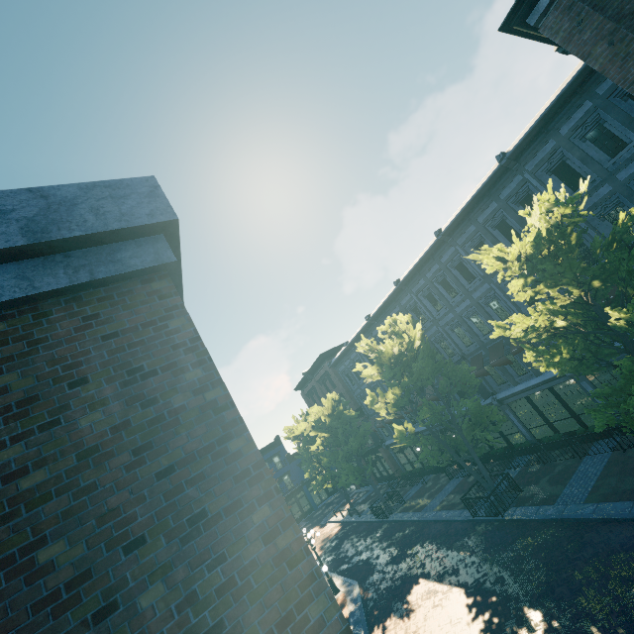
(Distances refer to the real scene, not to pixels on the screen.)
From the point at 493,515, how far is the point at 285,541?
18.0 m

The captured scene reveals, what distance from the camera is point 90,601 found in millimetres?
1756

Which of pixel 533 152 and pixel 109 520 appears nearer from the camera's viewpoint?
pixel 109 520

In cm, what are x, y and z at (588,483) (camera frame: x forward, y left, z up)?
(1332, -1143, -701)

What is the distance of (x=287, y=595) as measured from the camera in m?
2.03

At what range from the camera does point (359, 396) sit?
33875 millimetres

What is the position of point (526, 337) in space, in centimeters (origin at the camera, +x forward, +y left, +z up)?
(957, -633, -61)

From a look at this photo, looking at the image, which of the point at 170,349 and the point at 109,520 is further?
the point at 170,349

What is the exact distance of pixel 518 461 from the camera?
763 inches

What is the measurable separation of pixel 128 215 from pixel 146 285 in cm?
66

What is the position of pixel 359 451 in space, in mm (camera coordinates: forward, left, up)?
(27422, -3642, -11611)

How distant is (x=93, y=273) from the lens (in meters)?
2.65

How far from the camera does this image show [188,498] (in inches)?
84.0

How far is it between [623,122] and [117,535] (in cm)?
1863

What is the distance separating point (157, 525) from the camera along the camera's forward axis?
2.01m

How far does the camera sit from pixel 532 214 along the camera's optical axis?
10.9 metres

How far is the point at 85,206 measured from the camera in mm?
2785

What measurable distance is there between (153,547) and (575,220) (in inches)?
423

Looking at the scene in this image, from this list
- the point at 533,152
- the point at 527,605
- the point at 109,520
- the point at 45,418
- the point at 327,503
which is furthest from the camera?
the point at 327,503

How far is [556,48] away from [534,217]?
9091 millimetres

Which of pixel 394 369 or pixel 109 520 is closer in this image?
pixel 109 520

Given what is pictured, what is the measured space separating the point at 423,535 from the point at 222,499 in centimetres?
2110

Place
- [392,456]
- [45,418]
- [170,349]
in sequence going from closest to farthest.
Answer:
[45,418] < [170,349] < [392,456]
